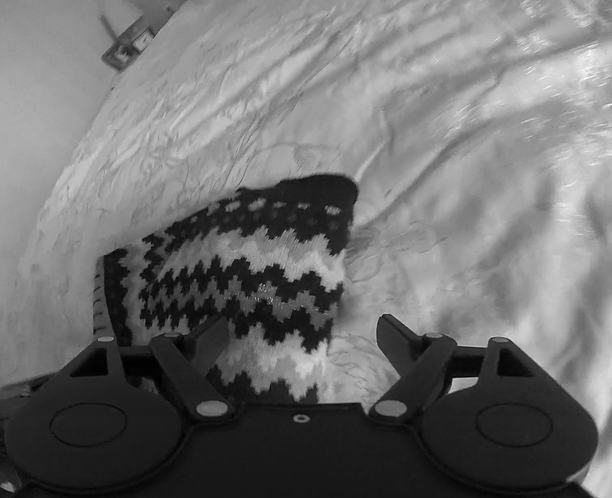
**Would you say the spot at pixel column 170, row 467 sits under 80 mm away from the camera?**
Yes.

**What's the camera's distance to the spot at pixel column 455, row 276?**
155 mm.

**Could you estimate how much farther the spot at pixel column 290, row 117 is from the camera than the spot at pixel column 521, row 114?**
103 mm.

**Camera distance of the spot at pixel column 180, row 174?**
306 mm.

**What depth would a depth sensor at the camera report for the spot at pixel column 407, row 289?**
165 mm.

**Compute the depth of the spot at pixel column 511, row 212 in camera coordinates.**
146 mm.

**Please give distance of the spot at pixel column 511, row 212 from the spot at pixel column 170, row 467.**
189 mm.

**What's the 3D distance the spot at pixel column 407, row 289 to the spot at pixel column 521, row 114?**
154 mm.

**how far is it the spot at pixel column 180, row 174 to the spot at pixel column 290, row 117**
136 mm.

